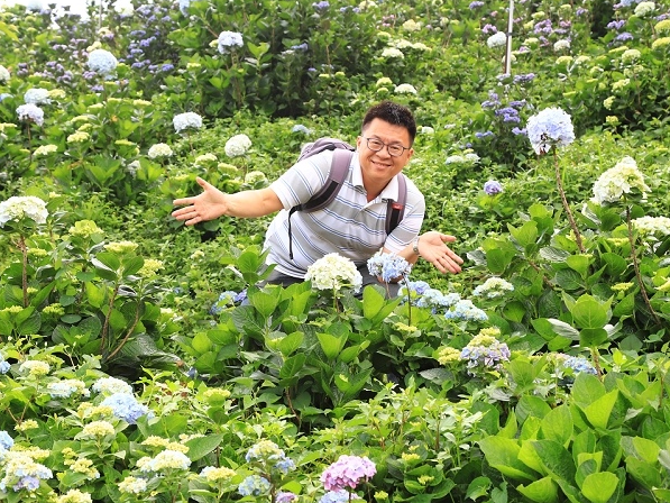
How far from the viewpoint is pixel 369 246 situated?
3.94 m

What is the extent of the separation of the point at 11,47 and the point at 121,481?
9.36 meters

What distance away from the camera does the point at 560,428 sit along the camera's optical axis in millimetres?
2150

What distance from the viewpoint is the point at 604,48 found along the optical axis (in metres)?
7.91

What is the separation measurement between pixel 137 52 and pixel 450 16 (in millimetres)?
3642

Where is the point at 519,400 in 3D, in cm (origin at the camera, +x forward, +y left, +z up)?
(247, -52, -42)

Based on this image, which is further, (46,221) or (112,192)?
(112,192)

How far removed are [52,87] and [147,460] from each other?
22.1ft

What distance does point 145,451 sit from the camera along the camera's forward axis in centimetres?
231

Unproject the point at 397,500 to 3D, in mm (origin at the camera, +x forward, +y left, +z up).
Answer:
(2162, -156, -617)

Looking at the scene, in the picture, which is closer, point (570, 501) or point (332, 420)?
point (570, 501)

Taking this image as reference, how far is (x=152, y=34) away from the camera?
9.25m

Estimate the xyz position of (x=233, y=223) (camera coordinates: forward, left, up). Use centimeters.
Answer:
(547, 64, 17)

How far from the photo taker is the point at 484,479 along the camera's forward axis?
84.2 inches

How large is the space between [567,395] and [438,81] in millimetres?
6149

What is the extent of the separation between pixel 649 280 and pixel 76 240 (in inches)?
89.1

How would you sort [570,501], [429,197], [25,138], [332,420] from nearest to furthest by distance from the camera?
[570,501]
[332,420]
[429,197]
[25,138]

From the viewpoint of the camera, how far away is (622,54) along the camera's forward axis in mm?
6986

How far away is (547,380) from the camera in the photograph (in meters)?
2.59

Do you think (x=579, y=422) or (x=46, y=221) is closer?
(x=579, y=422)

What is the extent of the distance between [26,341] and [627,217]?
2312 millimetres

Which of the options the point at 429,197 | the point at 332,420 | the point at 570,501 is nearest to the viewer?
the point at 570,501

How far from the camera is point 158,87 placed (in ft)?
27.6
